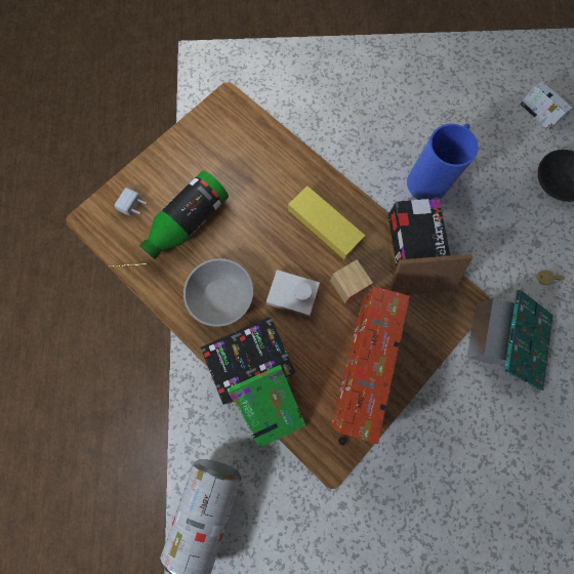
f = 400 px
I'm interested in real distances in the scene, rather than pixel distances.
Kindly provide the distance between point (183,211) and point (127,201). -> 4 in
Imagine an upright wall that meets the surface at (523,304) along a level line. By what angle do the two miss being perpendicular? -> 35 deg
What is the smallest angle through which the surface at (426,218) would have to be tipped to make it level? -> 0 deg
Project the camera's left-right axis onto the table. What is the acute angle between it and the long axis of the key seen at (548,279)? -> 2 deg
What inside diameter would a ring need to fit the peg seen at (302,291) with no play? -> 1 in
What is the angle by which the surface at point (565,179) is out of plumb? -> 89 deg
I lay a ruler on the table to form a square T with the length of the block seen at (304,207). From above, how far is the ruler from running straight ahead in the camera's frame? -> 44 deg
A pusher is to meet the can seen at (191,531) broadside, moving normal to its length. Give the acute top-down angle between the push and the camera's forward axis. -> 72 deg
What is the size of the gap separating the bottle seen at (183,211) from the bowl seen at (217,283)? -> 2 in
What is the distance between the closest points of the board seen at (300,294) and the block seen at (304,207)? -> 2 in
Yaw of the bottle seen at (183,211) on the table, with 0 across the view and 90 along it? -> 49 deg
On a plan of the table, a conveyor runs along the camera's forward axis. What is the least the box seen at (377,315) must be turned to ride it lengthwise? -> 15 deg
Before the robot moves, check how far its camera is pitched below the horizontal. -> 76 deg
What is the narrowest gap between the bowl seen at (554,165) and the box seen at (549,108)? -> 2 in
